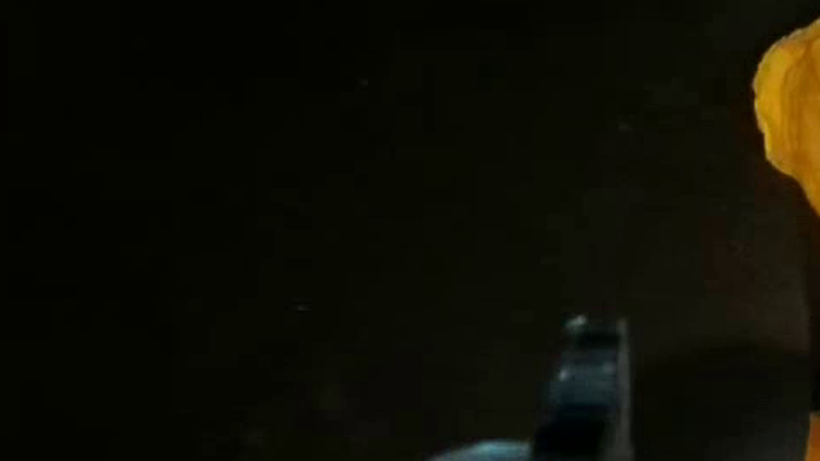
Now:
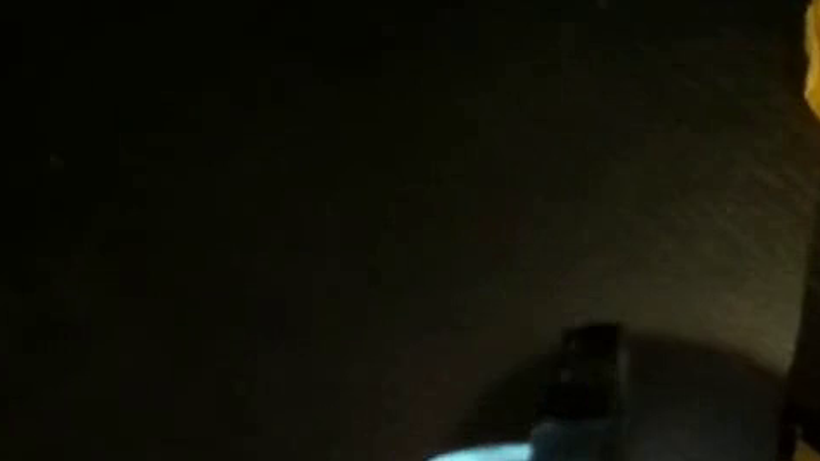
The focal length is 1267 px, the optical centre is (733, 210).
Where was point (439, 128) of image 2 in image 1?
[542, 232]
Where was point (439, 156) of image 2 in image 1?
[546, 250]
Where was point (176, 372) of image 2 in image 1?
[402, 436]
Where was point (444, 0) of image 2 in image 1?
[528, 148]
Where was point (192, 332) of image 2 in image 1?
[408, 406]
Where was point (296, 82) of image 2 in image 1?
[445, 221]
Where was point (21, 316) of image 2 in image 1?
[296, 418]
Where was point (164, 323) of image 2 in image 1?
[389, 403]
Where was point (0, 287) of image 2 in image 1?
[279, 401]
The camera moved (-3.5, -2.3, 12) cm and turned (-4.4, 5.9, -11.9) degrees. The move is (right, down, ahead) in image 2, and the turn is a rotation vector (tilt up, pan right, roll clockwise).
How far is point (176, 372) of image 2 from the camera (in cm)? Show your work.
Match in image 1: (402, 436)
Lens distortion: small
Without the rotation = (402, 436) rotated by (4.4, -5.9, 11.9) degrees = (232, 255)
Disparity in y = 255 - 372 = -117 px
Pixels from centre = 255 - 210 = 45 px
Depth = (focal length * move down - pixels from centre * move ahead) / disparity = (1267 * (-2.3) - 45 * 12) / (-117) = (-2914.1 - 540) / (-117) = -3454.1 / (-117) = 29.5 cm
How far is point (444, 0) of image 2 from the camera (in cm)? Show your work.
Match in image 1: (528, 148)
Lens distortion: small
Without the rotation = (528, 148) rotated by (4.4, -5.9, 11.9) degrees = (418, -8)
Disparity in x = 418 - 444 = -26 px
Pixels from centre = 418 - 733 = -315 px
Depth = (focal length * move right - pixels from centre * move ahead) / disparity = (1267 * (-3.5) - (-315) * 12) / (-26) = (-4434.5 - (-3780)) / (-26) = -654.5 / (-26) = 25.2 cm
